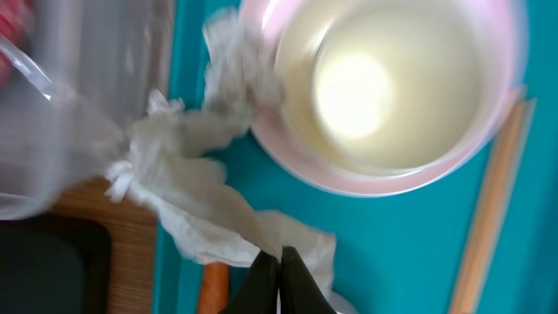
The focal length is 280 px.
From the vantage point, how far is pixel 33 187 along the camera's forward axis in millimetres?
223

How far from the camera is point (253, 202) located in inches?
8.81

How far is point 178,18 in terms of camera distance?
7.69 inches

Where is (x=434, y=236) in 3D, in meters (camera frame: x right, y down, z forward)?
(0.122, 0.062, 0.221)

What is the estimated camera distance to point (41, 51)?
210 millimetres

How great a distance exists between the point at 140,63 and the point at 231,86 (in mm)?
91

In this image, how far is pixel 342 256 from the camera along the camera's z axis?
22.6 cm

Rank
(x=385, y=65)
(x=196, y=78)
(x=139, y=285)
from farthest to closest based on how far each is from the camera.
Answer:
(x=139, y=285), (x=196, y=78), (x=385, y=65)

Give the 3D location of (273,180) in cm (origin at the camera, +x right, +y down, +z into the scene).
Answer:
(-0.5, 1.8, 22.1)

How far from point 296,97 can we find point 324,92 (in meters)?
0.022

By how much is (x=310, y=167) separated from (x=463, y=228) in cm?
13.2

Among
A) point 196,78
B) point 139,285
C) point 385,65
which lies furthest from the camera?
point 139,285

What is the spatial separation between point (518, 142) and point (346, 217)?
0.453 feet

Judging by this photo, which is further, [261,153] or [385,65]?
[261,153]

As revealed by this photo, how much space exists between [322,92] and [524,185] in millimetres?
171

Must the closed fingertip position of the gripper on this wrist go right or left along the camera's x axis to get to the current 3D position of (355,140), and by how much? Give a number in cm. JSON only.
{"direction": "right", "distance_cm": 5.5}

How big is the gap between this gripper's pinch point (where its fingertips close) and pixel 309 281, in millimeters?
29

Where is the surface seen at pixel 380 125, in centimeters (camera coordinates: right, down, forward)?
(7.1, -2.3, 19.9)

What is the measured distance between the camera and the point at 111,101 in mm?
214

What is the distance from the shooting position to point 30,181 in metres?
0.223

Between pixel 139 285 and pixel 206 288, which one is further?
pixel 139 285

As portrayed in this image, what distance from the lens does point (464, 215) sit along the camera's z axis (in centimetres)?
21.8

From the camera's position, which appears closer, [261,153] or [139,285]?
[261,153]

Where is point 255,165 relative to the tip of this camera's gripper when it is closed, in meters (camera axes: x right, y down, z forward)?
(-0.018, -0.028, 0.125)

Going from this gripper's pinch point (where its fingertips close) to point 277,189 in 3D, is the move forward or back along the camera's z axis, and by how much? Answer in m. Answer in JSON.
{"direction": "forward", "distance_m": 0.127}

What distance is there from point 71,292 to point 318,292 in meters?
0.236

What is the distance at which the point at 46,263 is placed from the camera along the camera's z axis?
0.213 metres
